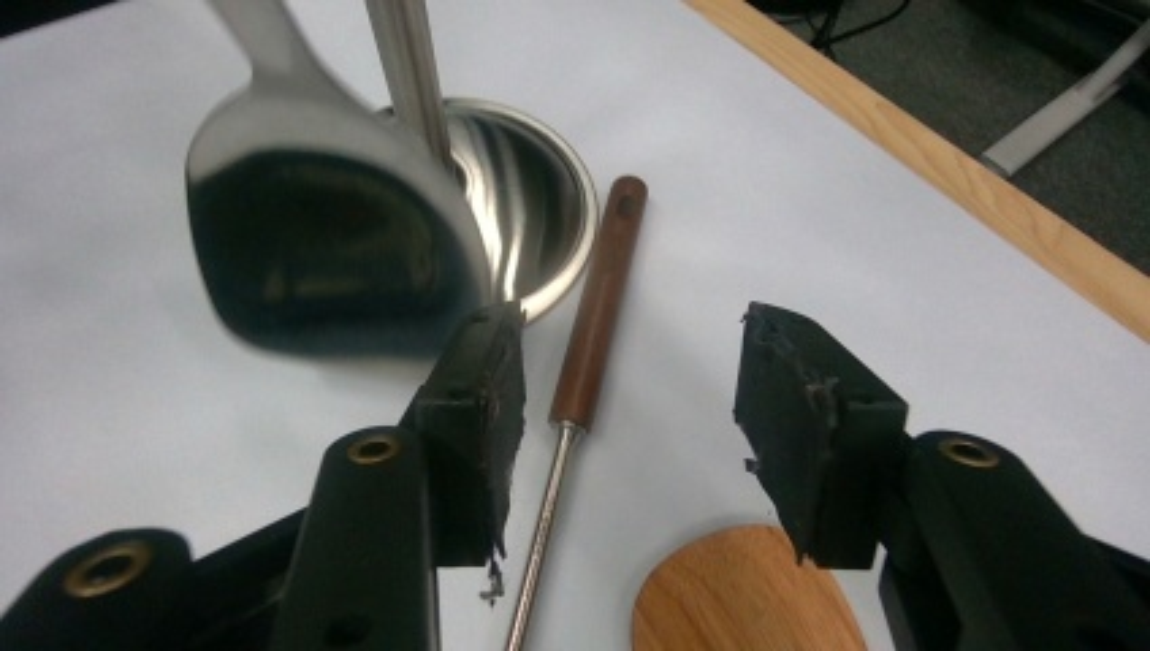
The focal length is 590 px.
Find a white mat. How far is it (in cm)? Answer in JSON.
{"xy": [134, 378], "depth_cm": 23.4}
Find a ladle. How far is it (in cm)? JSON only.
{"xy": [598, 318], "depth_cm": 23.8}
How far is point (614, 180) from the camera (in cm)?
27.7
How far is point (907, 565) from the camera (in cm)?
6.9
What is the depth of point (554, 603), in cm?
20.3
